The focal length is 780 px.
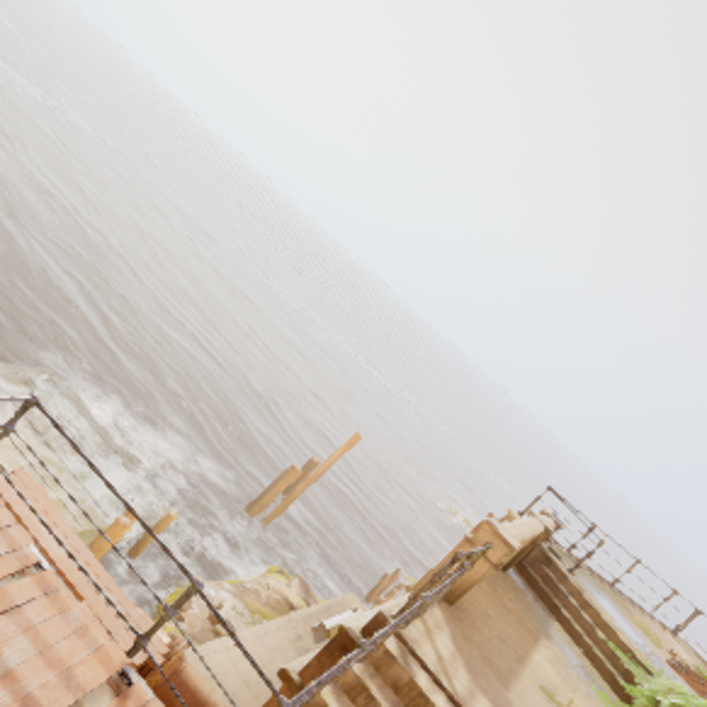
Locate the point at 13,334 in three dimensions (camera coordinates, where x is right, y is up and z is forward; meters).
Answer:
(-13.12, 0.74, 28.00)

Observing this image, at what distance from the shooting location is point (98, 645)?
6331 mm

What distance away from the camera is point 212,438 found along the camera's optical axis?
119 feet

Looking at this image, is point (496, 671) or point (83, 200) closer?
point (496, 671)

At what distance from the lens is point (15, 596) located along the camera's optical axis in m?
5.95

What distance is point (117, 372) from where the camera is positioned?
33433 mm

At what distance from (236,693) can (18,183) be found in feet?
135

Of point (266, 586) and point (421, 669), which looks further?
point (266, 586)

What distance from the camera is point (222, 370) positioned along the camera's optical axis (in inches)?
1887

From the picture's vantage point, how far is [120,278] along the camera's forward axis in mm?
46760

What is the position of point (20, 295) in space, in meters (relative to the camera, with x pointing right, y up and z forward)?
(-14.51, 2.53, 31.64)

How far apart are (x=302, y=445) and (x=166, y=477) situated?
2135 cm

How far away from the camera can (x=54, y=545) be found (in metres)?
6.88

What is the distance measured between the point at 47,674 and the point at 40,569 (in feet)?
3.79

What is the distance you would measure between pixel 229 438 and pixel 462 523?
30.1m

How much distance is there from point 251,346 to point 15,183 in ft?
73.7

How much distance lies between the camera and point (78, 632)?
6.24 m

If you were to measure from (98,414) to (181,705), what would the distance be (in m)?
21.2

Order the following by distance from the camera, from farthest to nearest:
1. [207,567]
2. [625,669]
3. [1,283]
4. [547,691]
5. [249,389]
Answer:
[249,389] > [1,283] > [207,567] > [625,669] > [547,691]

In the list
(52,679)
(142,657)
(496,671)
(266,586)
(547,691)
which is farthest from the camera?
(266,586)

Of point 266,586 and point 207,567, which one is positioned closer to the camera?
point 266,586

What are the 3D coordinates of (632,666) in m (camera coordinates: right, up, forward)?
(4.82, -5.61, 15.42)

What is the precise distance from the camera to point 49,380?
25504 millimetres
